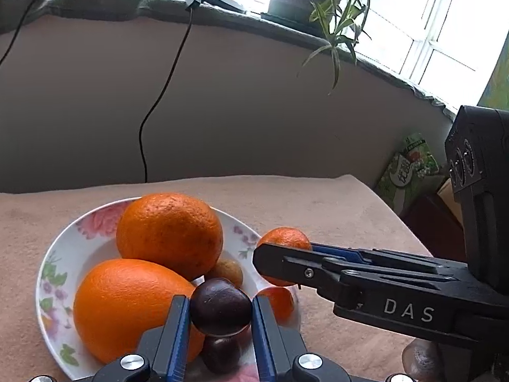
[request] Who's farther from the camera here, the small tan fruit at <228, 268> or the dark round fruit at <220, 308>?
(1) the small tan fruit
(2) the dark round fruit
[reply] 1
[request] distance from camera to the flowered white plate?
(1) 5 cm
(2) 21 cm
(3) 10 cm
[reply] 2
